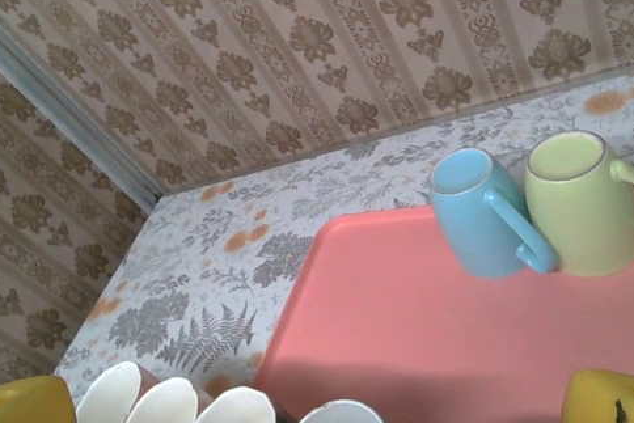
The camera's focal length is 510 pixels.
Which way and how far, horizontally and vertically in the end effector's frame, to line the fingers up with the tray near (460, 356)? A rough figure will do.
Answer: 0.13 metres right, then 0.23 metres down
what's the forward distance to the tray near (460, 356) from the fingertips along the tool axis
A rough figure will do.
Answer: 0.27 metres
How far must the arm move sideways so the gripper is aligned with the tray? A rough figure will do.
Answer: 0.13 metres right
